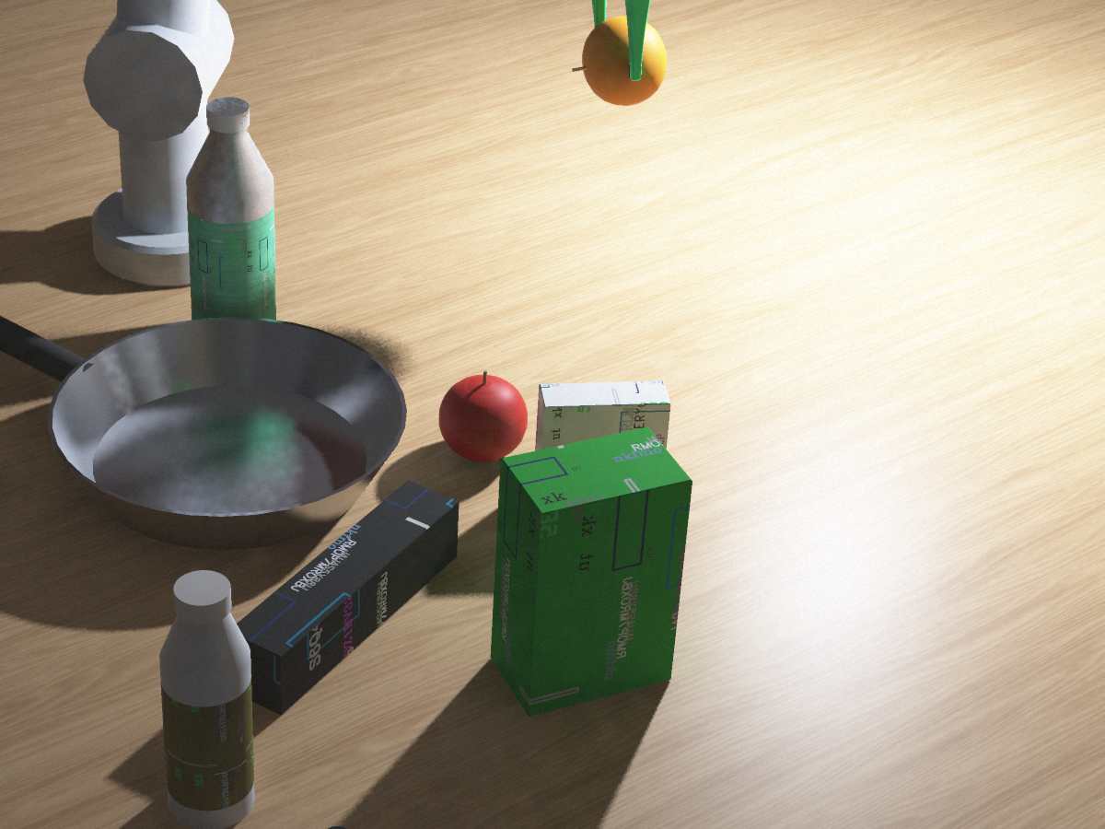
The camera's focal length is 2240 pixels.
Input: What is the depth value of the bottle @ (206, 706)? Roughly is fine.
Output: approx. 1.2 m
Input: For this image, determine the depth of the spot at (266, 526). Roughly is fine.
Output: approx. 1.4 m
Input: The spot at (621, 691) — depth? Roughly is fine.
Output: approx. 1.4 m
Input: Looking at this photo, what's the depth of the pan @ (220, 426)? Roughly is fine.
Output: approx. 1.6 m
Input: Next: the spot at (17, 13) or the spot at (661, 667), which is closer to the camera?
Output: the spot at (661, 667)
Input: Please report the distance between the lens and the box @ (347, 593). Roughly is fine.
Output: approx. 1.4 m
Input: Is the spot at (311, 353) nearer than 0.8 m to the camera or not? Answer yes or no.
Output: no
